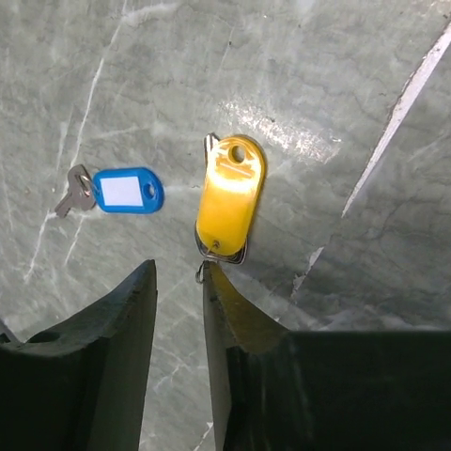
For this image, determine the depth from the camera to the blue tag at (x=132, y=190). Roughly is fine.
18cm

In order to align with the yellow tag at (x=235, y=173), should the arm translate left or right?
right

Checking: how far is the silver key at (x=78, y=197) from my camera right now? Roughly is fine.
21cm

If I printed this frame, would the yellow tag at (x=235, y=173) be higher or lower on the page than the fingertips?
higher

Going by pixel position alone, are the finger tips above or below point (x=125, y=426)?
above

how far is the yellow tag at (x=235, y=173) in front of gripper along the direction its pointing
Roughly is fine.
2cm

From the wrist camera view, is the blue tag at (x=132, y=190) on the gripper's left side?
yes

